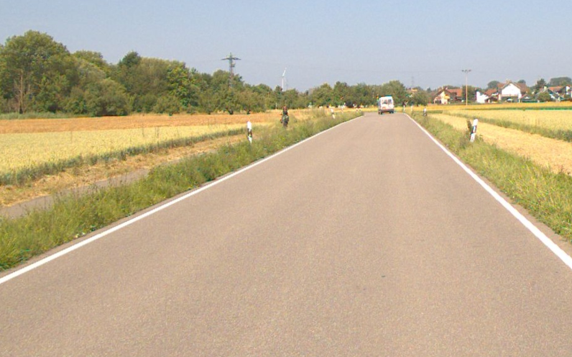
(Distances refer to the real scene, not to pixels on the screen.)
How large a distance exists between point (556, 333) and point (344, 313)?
158 cm

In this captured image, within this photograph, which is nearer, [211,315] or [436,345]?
[436,345]

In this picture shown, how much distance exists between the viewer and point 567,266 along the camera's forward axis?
9.48m

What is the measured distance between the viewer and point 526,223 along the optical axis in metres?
12.8

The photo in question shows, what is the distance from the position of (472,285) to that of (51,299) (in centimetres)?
356

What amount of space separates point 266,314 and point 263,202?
8743 millimetres

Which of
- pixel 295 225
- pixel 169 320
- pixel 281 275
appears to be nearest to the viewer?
pixel 169 320

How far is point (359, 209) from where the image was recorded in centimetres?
1464

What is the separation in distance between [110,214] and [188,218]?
3.65 ft

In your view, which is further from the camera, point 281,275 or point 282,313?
point 281,275

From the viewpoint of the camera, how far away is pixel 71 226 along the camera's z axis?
13.4 m

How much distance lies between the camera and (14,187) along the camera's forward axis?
24.4m

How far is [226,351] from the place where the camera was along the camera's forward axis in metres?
6.63

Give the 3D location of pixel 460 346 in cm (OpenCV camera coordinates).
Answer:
(111, 102, 638)

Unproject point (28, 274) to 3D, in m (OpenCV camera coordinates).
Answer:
(-2.52, 0.89, 10.44)

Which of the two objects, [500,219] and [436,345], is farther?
[500,219]

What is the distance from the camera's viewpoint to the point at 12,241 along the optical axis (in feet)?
37.4

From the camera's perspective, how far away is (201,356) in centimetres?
664

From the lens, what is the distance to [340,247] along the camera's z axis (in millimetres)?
11033

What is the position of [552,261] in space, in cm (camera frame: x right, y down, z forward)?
(262, 79, 973)

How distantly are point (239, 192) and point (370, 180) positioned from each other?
2662 millimetres

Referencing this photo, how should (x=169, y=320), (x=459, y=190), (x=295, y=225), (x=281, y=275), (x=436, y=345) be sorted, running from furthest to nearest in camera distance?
1. (x=459, y=190)
2. (x=295, y=225)
3. (x=281, y=275)
4. (x=169, y=320)
5. (x=436, y=345)

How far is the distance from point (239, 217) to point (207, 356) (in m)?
8.02
